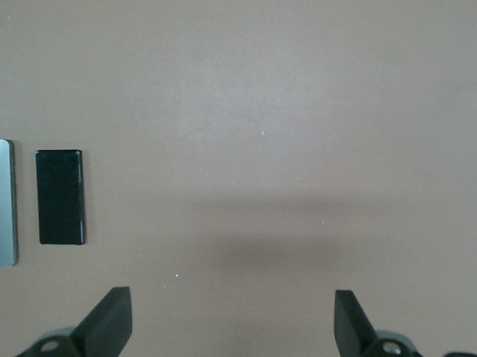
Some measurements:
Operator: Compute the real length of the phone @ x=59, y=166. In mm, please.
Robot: 156 millimetres.
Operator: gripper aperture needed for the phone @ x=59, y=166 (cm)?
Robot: 7.7 centimetres.
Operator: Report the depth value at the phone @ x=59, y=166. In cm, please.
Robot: 56.0 centimetres.
